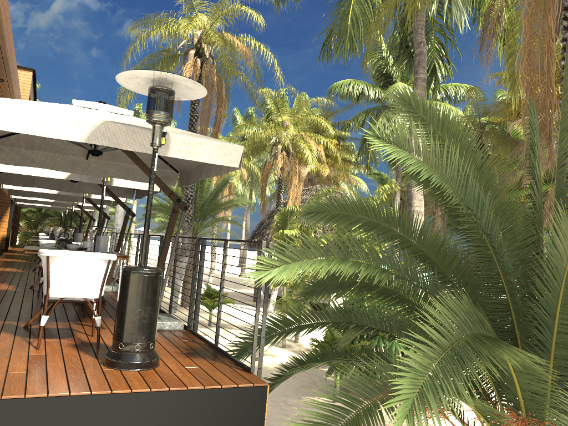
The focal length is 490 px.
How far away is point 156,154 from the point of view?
3788 millimetres

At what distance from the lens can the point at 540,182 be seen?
468cm

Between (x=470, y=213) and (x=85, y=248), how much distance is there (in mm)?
3541

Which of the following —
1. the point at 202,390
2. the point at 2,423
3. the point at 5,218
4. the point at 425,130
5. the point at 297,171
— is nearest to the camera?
the point at 2,423

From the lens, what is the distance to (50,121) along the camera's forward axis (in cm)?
390

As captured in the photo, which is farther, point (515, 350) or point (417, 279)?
point (417, 279)

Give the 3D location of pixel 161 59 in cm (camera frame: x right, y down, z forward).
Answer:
(-495, -585, 1990)

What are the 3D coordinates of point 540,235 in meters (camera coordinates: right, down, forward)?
(2.21, 0.27, 4.24)

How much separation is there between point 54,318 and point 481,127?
18294 mm

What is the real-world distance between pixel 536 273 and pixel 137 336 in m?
3.30

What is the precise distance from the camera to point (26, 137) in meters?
5.66

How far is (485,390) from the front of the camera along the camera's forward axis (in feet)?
14.6

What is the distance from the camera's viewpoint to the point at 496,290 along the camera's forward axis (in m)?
4.25

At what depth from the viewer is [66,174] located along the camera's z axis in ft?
23.1

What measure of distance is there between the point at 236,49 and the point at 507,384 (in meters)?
15.4

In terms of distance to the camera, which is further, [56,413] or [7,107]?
[7,107]

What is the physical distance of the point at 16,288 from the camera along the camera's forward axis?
7545 millimetres

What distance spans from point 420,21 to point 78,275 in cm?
1089

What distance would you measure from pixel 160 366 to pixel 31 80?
18998mm

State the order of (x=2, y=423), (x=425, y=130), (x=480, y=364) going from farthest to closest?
1. (x=425, y=130)
2. (x=2, y=423)
3. (x=480, y=364)

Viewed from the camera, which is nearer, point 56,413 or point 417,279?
point 56,413

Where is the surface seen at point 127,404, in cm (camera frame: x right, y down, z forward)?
(-97, 124, 303)

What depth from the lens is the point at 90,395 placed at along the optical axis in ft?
9.64
